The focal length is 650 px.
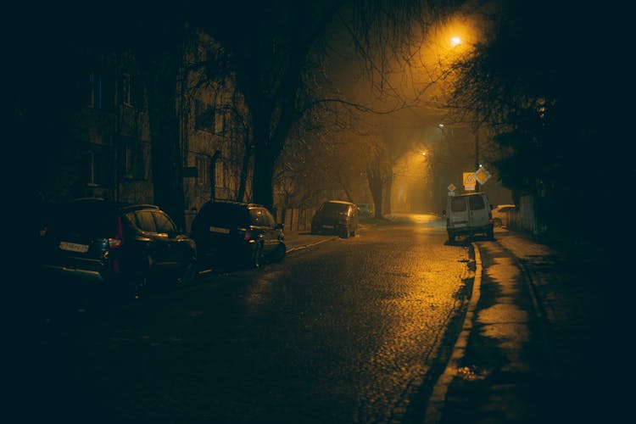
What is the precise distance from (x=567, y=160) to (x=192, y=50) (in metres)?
11.4

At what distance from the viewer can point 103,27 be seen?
1486 centimetres

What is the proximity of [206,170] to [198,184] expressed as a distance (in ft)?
4.52

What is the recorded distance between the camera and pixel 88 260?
10398 millimetres

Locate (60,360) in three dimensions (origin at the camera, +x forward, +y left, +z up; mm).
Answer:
(6566, 2595, -1501)

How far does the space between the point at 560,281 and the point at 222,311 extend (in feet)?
22.0

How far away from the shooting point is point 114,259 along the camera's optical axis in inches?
414

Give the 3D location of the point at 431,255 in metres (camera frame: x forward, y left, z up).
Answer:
(20.81, -3.62, -1.40)

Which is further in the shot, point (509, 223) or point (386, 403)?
point (509, 223)

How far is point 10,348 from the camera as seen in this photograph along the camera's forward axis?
702 centimetres

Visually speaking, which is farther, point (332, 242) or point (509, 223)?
point (509, 223)

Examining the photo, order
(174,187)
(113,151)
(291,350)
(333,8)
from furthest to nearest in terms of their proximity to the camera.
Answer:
(113,151)
(333,8)
(174,187)
(291,350)

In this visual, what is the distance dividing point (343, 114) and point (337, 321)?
1112 inches

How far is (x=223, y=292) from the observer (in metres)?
12.1

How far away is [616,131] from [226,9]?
995cm

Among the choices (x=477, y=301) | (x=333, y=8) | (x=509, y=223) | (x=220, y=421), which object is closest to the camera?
(x=220, y=421)

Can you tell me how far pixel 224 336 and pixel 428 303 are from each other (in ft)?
13.6

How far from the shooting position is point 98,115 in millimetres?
26734

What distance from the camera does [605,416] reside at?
4.77 m

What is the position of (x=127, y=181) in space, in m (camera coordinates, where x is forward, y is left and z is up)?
(29.17, 8.53, 1.35)

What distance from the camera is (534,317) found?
9000 mm

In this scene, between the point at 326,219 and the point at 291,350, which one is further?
the point at 326,219

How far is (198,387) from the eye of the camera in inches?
224
